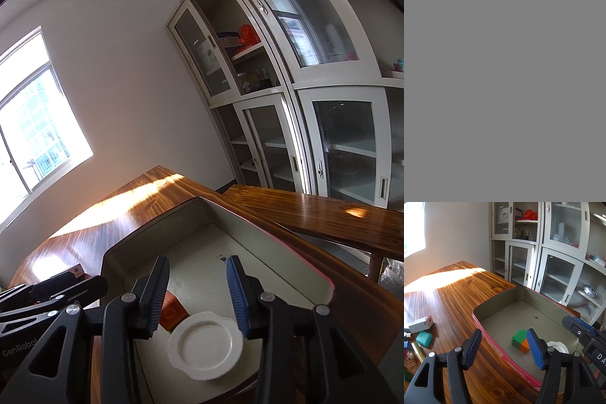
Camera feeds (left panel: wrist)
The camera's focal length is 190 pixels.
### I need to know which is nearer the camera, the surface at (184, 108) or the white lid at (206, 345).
white lid at (206, 345)

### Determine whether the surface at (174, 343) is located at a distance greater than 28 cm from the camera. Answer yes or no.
No.

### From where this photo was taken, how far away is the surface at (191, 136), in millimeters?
1453

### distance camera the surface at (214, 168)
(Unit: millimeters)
1611

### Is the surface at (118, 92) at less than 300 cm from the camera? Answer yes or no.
Yes.

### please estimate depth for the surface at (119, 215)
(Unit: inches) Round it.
21

